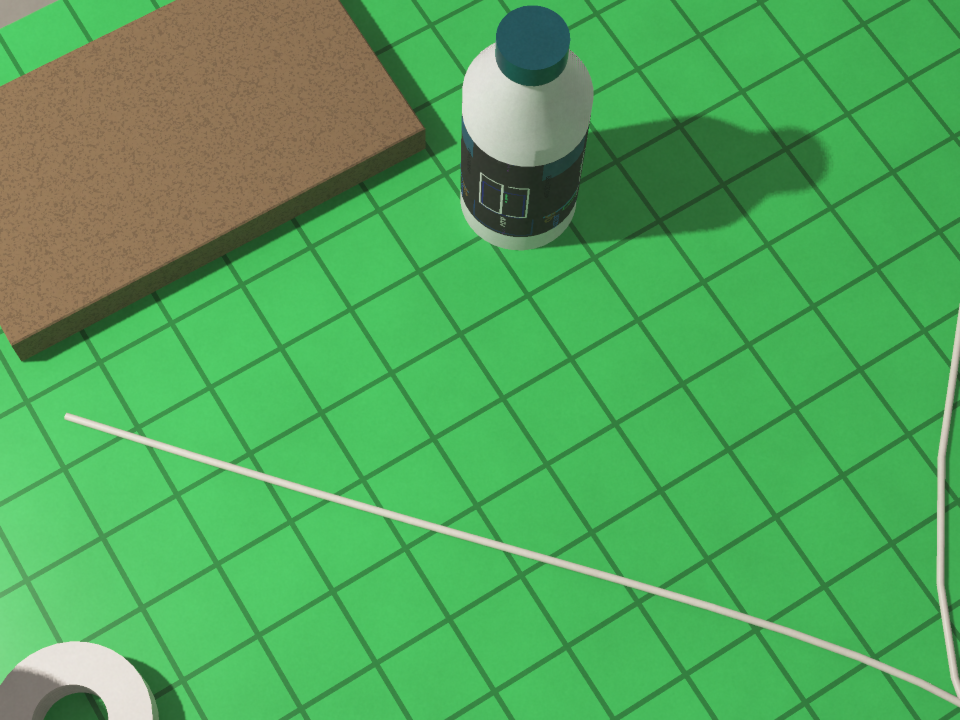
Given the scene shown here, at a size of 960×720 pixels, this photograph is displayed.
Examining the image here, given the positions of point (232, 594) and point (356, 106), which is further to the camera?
point (356, 106)

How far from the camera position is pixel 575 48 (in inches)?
33.88

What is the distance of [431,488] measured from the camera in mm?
778

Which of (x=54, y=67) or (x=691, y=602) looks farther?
(x=54, y=67)

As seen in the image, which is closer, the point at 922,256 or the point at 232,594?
the point at 232,594

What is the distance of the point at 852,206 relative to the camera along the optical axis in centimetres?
83.2

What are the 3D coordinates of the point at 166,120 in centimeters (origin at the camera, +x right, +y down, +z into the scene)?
(-14.8, -11.3, 81.7)

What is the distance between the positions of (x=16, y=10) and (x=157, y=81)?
118.6cm

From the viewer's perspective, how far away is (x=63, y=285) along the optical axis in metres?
0.786

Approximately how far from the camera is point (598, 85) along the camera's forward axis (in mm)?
853

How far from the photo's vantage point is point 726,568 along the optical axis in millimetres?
767

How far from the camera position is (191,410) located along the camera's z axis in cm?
78.9

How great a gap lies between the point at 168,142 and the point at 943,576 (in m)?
0.407

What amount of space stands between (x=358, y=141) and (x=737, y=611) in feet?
0.916

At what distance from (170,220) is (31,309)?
75mm

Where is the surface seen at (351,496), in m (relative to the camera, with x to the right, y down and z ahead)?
(-0.058, 0.061, 0.776)

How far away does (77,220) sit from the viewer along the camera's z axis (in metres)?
0.798
